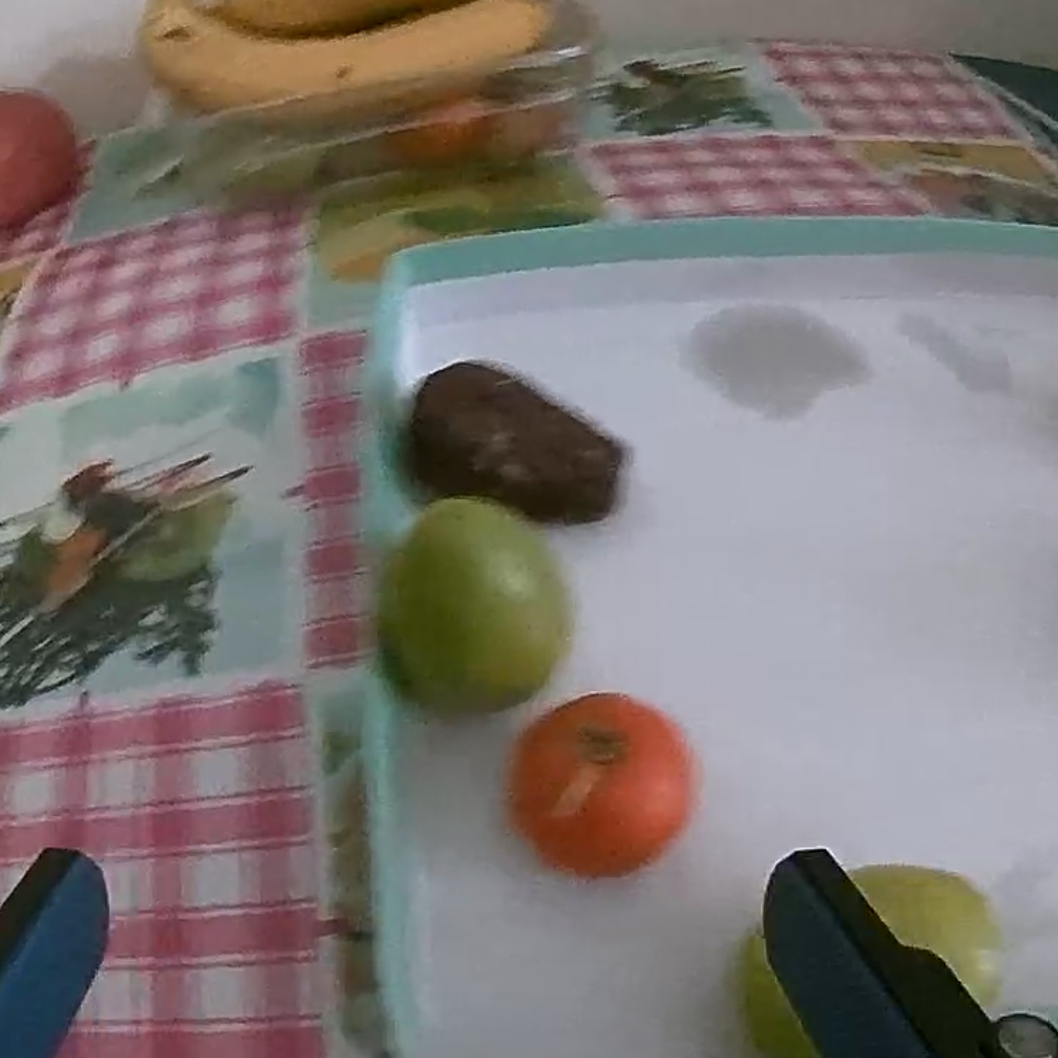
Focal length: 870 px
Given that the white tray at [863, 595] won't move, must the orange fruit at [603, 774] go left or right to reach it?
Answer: right
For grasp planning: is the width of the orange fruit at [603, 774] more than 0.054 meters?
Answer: no
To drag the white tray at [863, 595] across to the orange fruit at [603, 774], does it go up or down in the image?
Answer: down
